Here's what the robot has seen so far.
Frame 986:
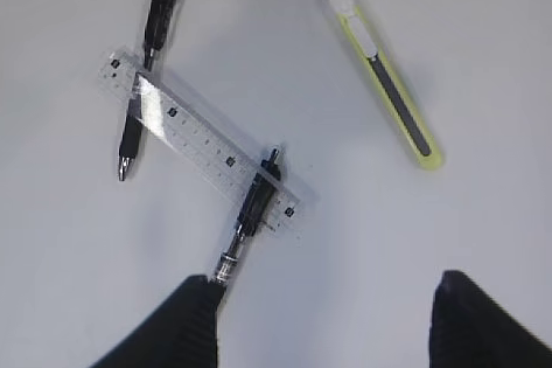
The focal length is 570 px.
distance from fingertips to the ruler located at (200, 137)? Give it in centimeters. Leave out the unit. 26.3
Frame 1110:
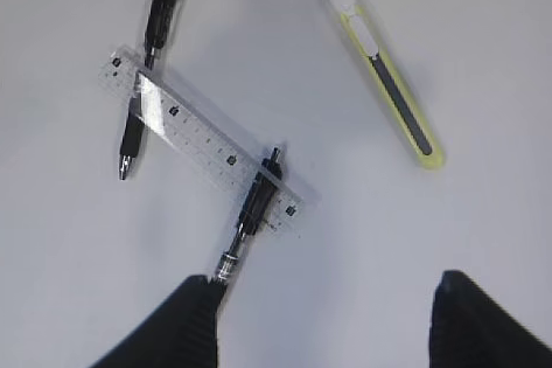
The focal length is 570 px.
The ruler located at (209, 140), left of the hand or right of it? left
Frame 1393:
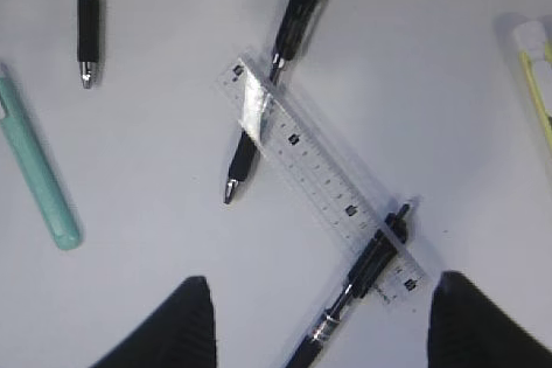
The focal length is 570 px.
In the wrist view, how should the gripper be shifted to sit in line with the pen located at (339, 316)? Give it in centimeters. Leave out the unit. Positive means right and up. (1.4, -13.1)
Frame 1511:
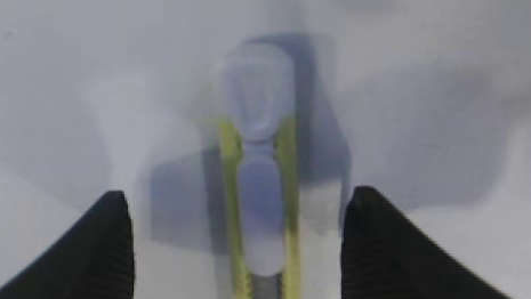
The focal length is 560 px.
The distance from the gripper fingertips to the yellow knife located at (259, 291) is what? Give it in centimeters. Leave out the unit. 2.0
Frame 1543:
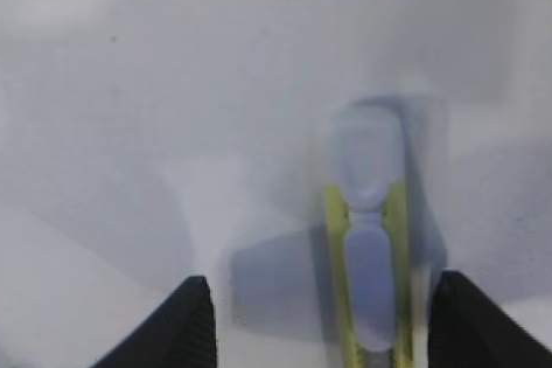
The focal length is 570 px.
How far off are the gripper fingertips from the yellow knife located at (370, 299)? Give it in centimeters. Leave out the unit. 1.4
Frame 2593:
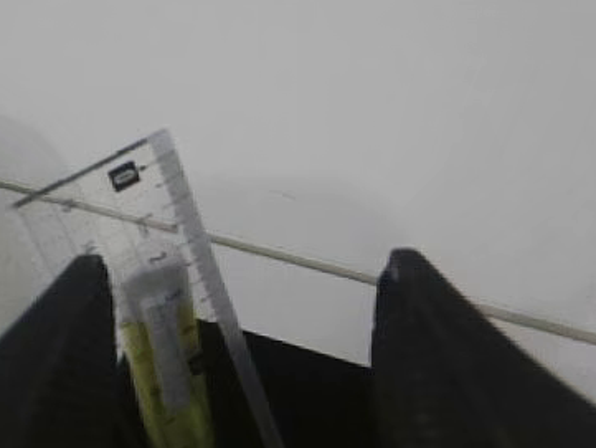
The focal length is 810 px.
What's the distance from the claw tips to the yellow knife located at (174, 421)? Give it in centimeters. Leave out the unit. 6.8
